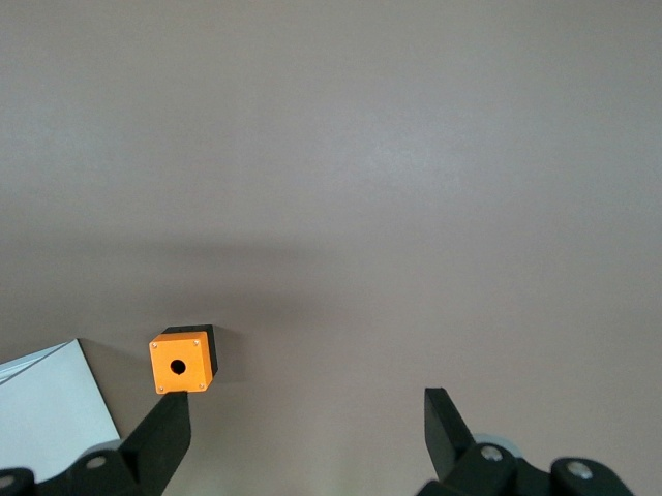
- left/right shift for the orange block at <180, 355> (cm): left by 19.7
